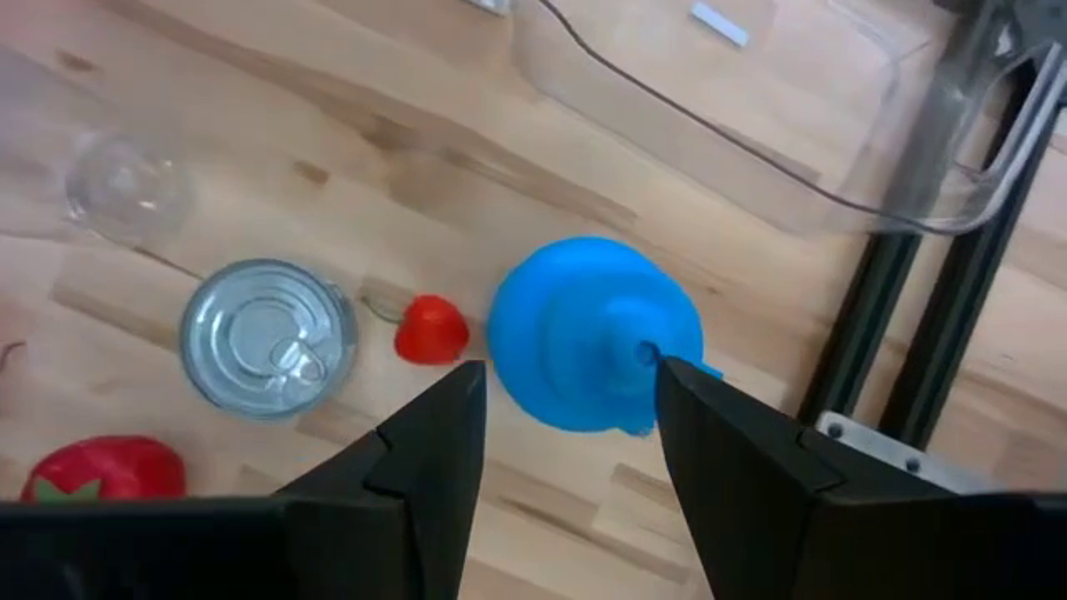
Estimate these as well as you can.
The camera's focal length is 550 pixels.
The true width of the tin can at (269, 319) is 0.088 m.
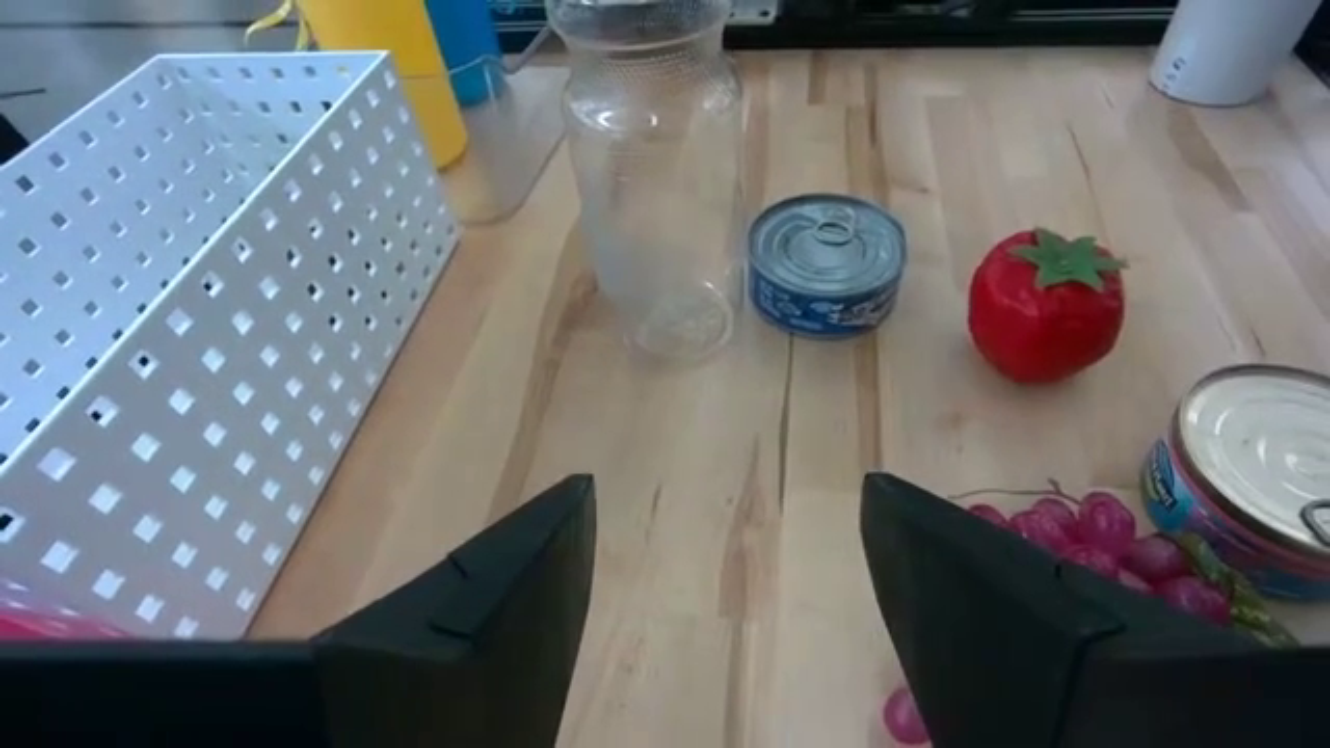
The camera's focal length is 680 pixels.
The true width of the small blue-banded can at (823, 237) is 0.078 m.
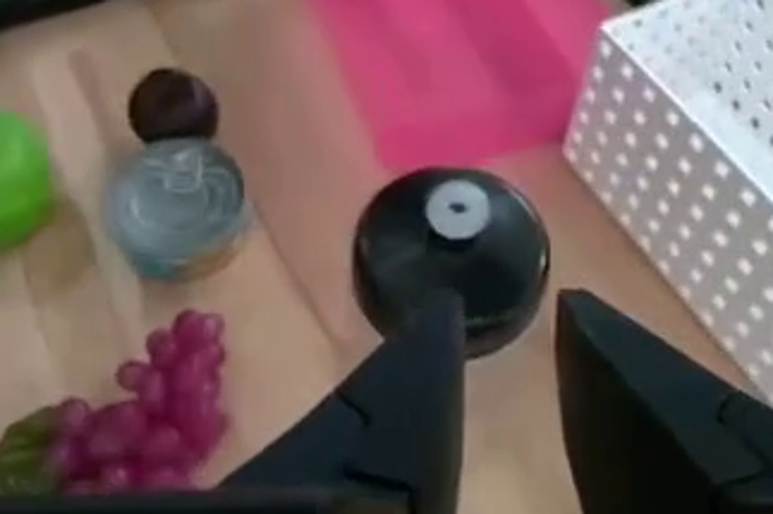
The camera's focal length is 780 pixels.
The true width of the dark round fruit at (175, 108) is 0.055 m.
